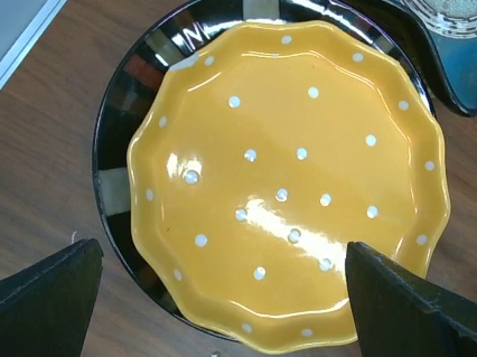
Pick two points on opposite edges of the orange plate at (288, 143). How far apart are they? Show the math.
Physical size ~ 18.9 cm
Opposite edges: (160, 276), (418, 95)
Size in the image = sqrt((418 - 160)**2 + (276 - 95)**2) = 315 px
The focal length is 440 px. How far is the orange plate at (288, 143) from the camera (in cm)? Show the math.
Depth = focal length * physical size / size in the image = 440 * 18.9 / 315 = 26.4 cm
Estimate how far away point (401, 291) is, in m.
0.10
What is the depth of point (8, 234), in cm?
28.7
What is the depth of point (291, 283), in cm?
26.2
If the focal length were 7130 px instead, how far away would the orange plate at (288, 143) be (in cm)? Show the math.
Depth = focal length * physical size / size in the image = 7130 * 18.9 / 315 = 427.8 cm
